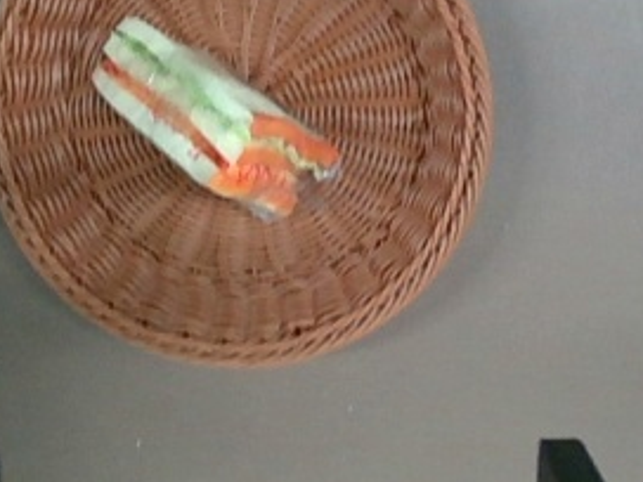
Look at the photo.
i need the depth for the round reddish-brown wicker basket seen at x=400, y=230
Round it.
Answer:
~22 inches.
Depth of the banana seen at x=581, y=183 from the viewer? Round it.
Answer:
Not in the image.
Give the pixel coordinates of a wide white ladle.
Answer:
Not in the image.
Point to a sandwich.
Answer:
x=213, y=121
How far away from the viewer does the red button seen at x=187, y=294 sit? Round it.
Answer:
Red button not found.
